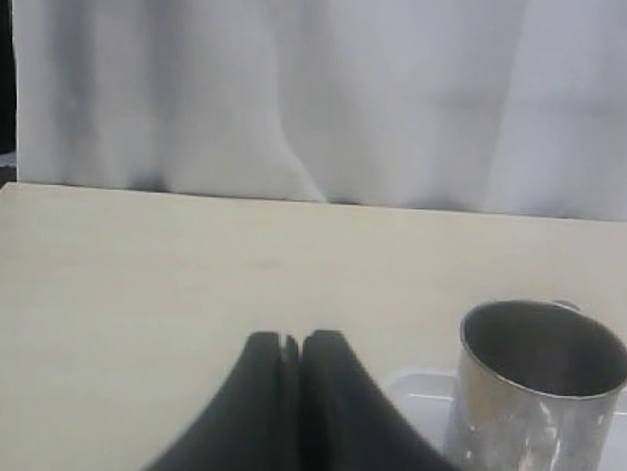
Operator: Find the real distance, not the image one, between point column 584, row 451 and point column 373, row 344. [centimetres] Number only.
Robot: 17.0
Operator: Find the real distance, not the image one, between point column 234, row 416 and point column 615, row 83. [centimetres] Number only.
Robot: 64.6
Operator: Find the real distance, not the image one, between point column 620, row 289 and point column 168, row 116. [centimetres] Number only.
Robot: 40.0
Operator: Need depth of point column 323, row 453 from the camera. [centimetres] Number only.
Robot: 8.4
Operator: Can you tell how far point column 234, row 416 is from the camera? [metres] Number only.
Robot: 0.088
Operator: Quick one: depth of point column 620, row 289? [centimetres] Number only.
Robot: 59.9
